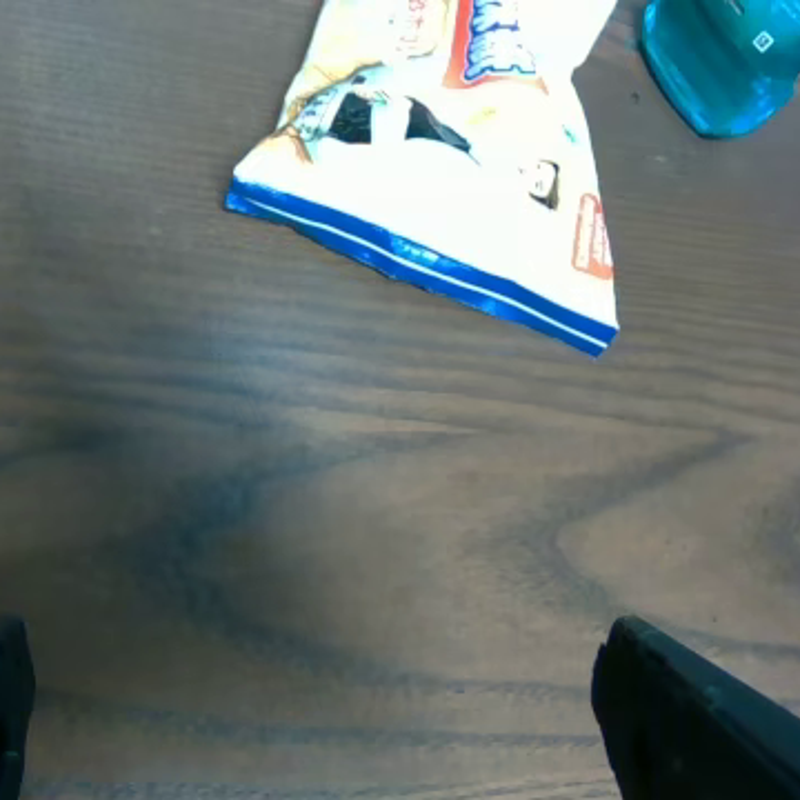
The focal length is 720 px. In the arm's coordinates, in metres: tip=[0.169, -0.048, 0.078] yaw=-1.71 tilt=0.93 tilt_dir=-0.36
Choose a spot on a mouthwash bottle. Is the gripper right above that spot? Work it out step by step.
Mouthwash bottle: pixel (732, 47)
Where the gripper would land: (196, 695)
Offset right in the image ≈ 0.202 m
Offset up in the image ≈ 0.254 m
Image right, in the arm's axes = (cos(yaw), sin(yaw)) = (cos(-1.71), sin(-1.71)) = (-0.139, -0.990)
Image up, in the arm's axes = (-sin(yaw), cos(yaw)) = (0.990, -0.139)
Move = offset right × image right + offset up × image up = 0.202 × (-0.139, -0.990) + 0.254 × (0.990, -0.139) = (0.223, -0.235) m
Goal = tip + move = (0.169, -0.048) + (0.223, -0.235) = (0.392, -0.283) m
Length of the move = √(0.223² + (-0.235)²) = 0.324 m
Lined up (within 0.02 m)? 0.324 ≥ 0.02, so no
